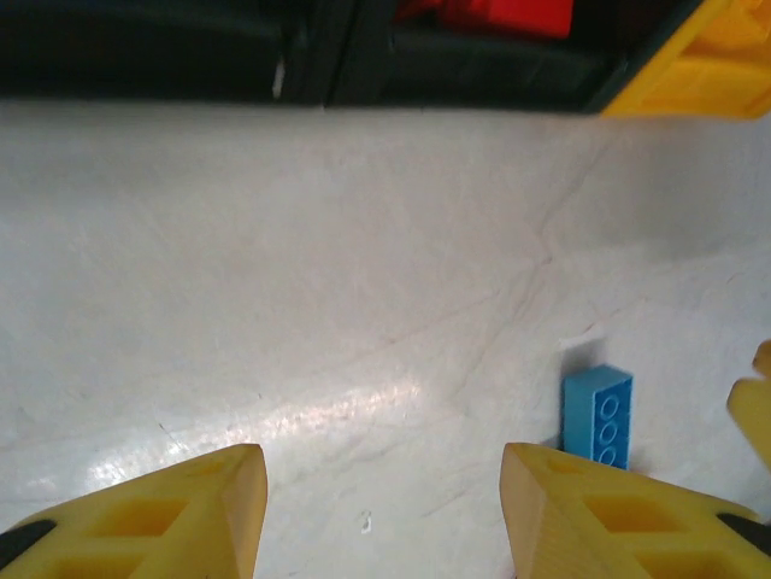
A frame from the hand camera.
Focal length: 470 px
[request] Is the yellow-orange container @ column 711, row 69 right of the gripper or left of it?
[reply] right
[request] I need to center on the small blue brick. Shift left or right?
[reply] right
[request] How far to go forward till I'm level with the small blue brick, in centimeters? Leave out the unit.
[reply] 14
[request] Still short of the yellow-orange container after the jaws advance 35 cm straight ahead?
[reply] No
